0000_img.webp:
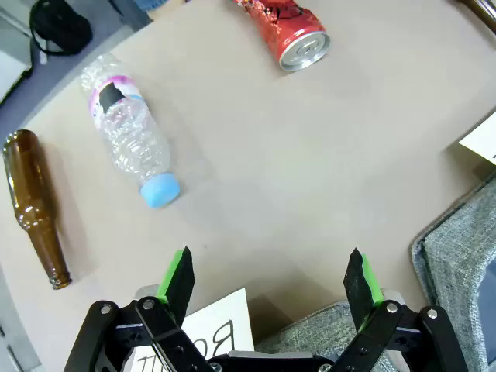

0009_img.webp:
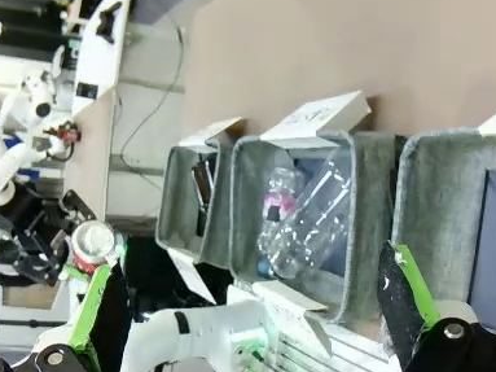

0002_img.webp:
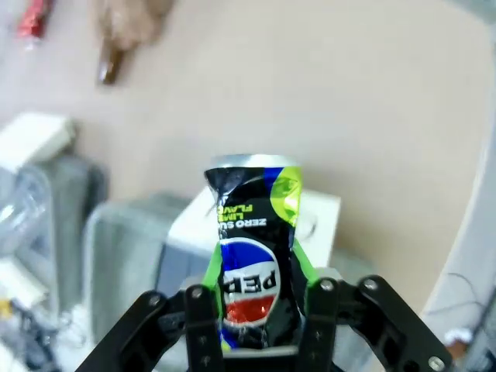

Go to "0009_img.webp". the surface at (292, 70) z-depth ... 772 millimetres
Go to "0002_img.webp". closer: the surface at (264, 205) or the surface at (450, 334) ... the surface at (264, 205)
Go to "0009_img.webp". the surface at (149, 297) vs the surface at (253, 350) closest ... the surface at (253, 350)
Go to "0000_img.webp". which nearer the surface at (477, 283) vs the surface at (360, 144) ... the surface at (477, 283)
